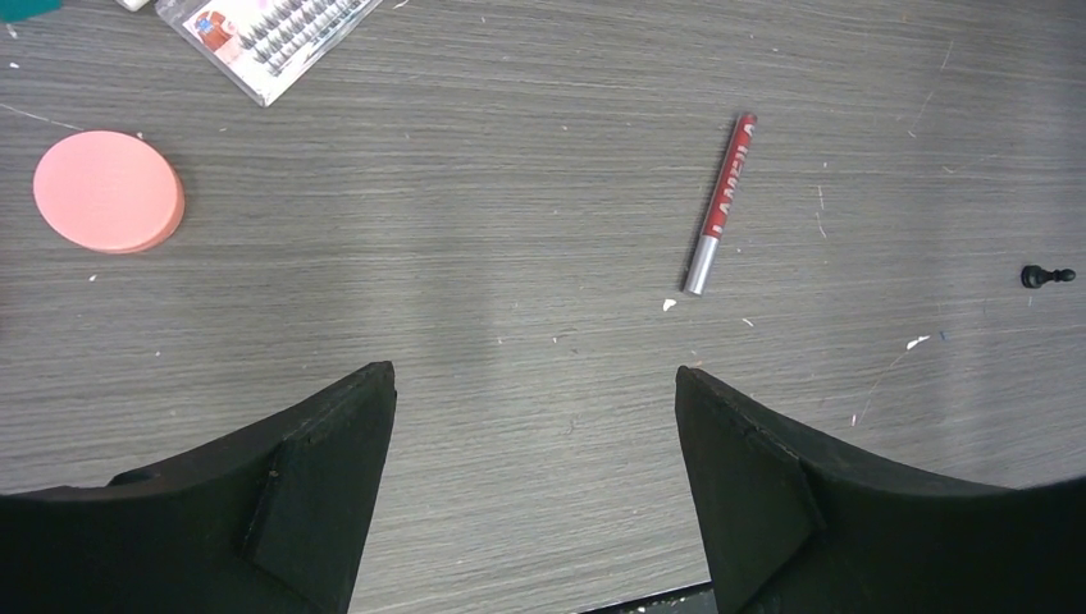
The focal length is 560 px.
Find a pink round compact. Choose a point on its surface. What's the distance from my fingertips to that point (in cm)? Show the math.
Where the fingertips would meet: pixel (533, 377), depth ~ 14.9 cm
Pink round compact: pixel (106, 184), depth ~ 25.0 cm
Forward = object depth - fingertip depth = 25.0 - 14.9 = 10.1 cm
Right of the fingertips ~ -19.7 cm
Down from the fingertips ~ -7.5 cm
Distance = sqrt(forward**2 + right**2 + down**2) = sqrt(10.1**2 + (-19.7)**2 + (-7.5)**2) = 23.4 cm
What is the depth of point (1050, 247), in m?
0.494
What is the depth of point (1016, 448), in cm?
47.8
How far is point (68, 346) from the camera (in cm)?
25.8
